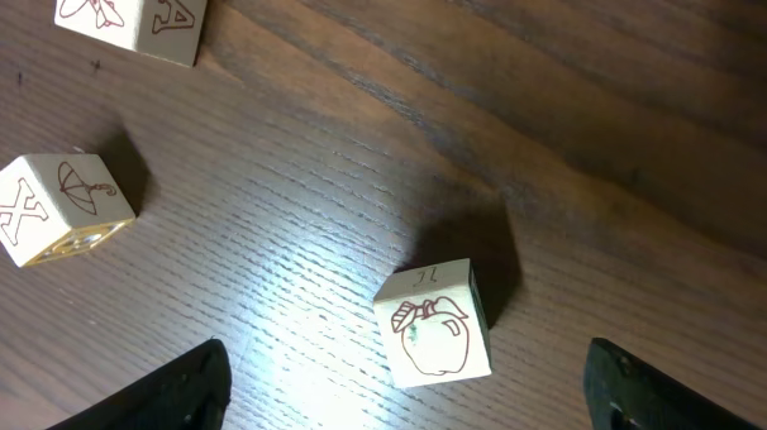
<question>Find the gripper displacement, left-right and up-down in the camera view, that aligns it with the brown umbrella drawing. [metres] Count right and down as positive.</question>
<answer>[-0.118, -0.022]</answer>
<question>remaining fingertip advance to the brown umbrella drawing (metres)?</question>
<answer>0.068</answer>
